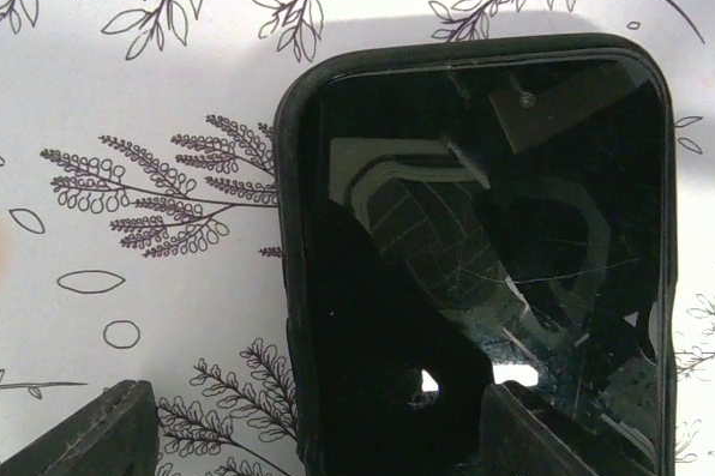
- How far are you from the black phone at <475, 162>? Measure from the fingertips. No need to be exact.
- 52 mm
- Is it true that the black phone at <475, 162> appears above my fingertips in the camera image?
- yes
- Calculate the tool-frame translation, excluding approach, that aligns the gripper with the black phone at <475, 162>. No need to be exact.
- right 27 mm, up 43 mm
